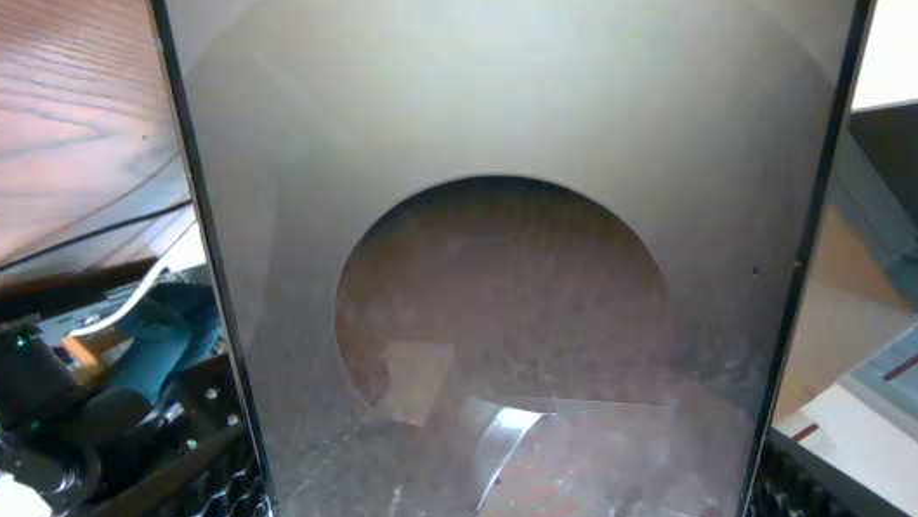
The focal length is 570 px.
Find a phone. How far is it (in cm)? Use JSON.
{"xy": [509, 125], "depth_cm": 6.8}
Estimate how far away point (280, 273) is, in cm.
7.5
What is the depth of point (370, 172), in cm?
7.0
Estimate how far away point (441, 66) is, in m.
0.066
